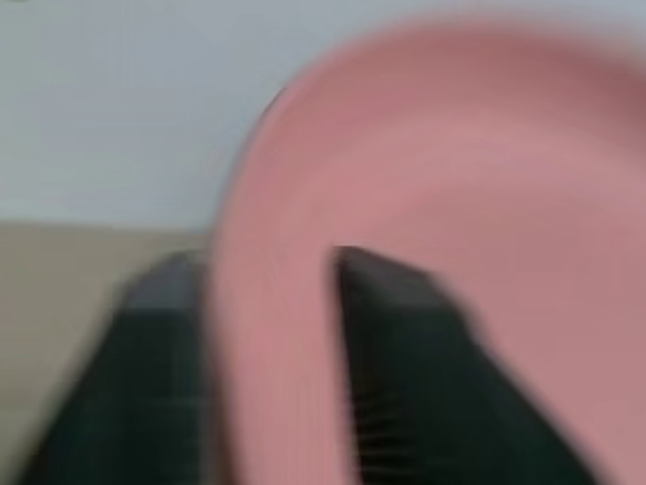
lens-to-spot at <86, 366> distance: 0.076 m
the spot at <529, 49> minus the spot at <198, 306> depth: 0.116 m
farther from camera (the spot at <394, 329> vs the spot at <442, 95>): the spot at <442, 95>
